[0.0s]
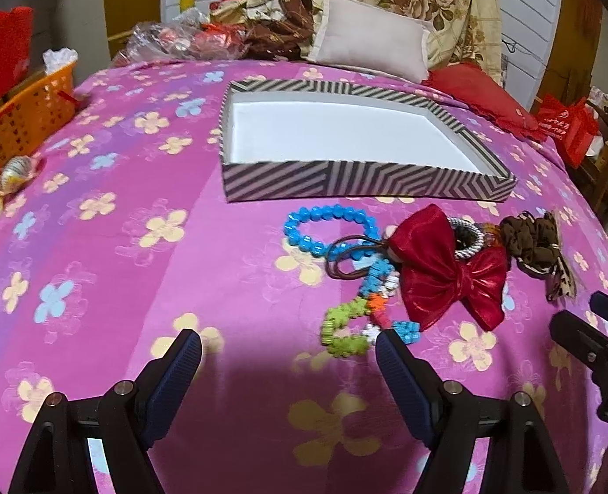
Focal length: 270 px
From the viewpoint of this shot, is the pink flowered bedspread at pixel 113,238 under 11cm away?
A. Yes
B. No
B

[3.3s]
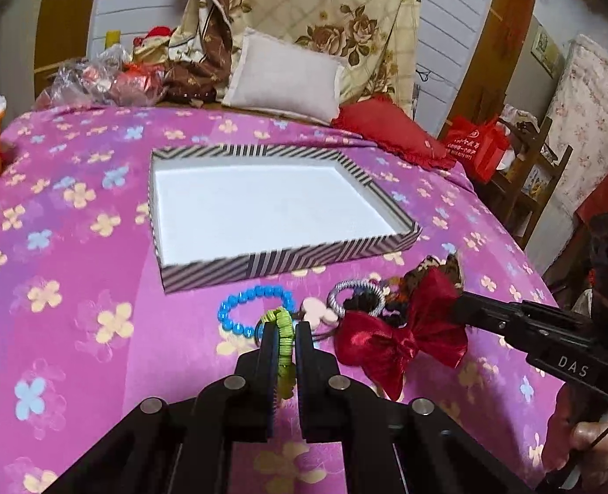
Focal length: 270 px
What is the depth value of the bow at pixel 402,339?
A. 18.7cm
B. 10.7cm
A

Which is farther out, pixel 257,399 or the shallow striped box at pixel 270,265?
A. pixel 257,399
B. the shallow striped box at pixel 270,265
B

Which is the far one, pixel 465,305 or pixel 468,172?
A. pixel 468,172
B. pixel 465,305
A

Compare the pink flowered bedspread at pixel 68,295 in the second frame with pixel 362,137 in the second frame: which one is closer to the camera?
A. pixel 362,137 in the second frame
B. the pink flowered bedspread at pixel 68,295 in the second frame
B

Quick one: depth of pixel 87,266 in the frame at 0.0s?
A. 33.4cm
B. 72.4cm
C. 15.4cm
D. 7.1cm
C

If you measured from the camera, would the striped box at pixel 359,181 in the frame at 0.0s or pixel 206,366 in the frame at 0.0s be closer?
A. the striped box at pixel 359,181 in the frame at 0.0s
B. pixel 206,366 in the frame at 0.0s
B

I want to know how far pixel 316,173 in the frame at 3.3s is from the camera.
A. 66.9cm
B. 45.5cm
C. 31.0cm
B

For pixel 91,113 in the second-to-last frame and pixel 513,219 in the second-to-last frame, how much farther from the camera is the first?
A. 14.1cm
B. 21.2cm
A

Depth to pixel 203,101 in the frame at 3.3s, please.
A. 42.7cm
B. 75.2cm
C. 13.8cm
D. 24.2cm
B

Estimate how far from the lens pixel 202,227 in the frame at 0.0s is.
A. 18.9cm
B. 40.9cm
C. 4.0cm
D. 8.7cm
A

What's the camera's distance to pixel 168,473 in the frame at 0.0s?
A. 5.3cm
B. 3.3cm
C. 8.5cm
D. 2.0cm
C

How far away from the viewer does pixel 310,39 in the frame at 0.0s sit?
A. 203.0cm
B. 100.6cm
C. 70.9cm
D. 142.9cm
C

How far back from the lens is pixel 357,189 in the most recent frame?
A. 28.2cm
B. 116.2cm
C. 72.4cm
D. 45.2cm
D

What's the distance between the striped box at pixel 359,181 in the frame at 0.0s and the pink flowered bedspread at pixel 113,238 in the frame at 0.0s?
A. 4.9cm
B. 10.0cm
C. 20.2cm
C

